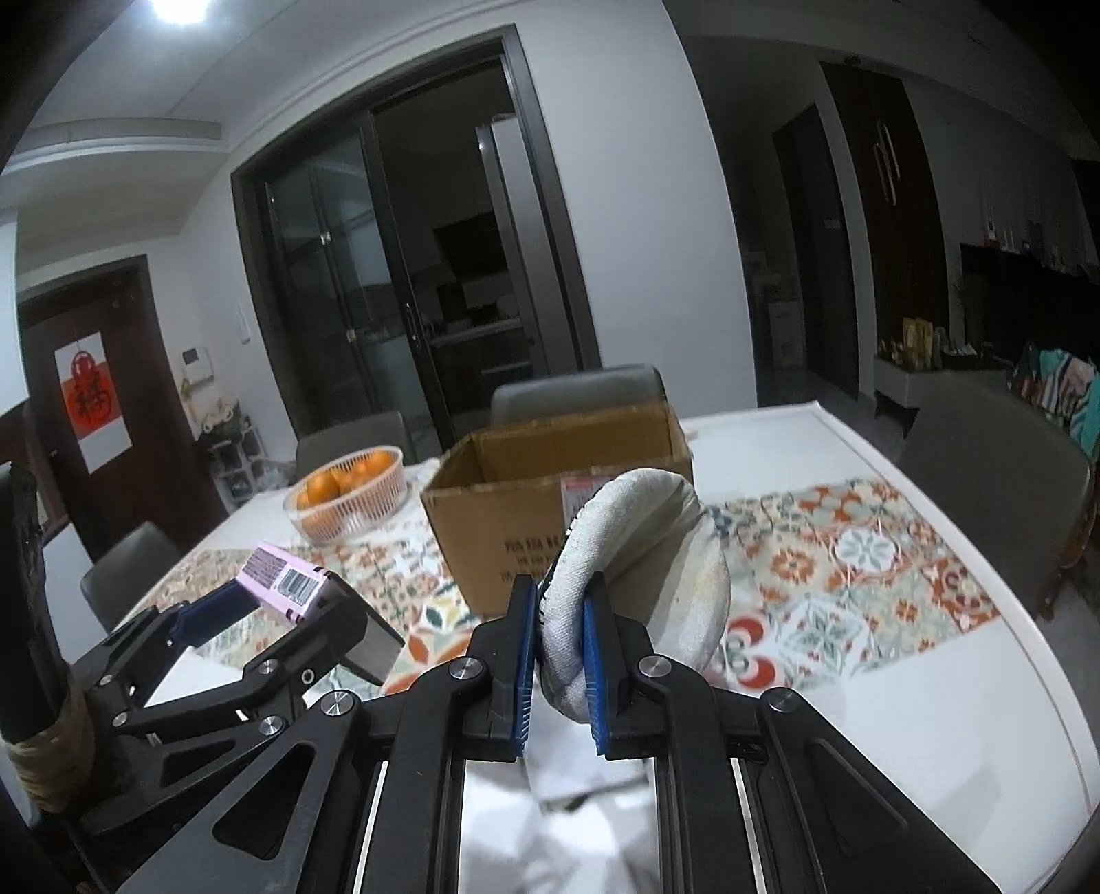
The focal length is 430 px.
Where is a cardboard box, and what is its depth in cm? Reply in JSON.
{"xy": [502, 498], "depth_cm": 33.8}
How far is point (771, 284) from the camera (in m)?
3.01
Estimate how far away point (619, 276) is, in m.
1.37
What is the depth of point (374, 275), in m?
1.58
